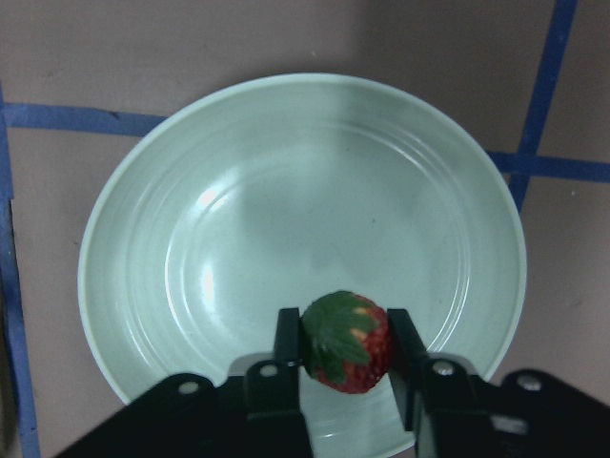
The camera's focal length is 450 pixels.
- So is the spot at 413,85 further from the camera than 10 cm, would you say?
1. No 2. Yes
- 2
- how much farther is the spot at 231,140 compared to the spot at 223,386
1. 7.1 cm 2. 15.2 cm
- 1
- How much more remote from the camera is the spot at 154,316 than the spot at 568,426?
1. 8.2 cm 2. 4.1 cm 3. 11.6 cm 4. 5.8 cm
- 3
